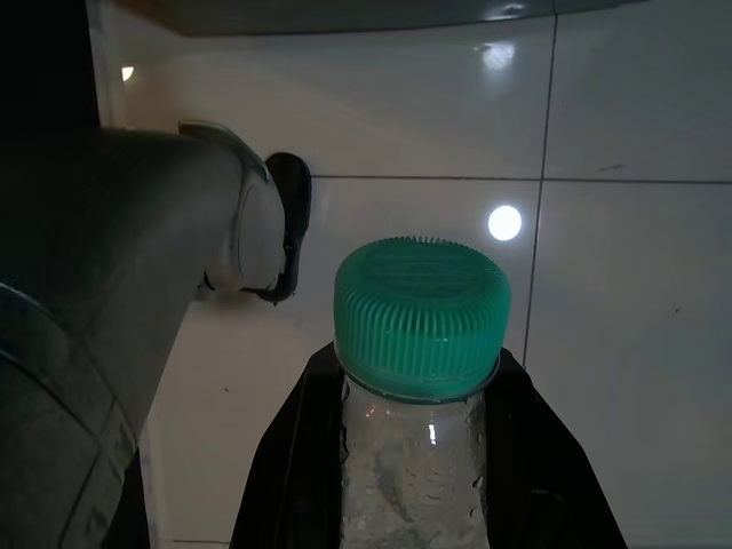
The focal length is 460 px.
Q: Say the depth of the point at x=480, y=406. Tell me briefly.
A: That's 3.0 inches.
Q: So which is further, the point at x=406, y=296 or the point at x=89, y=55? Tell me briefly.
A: That would be the point at x=89, y=55.
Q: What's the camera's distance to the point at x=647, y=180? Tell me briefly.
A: Depth: 22.6 inches.
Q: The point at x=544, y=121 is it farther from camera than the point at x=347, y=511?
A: Yes
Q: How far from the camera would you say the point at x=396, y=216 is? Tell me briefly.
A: Estimated at 24.2 inches.
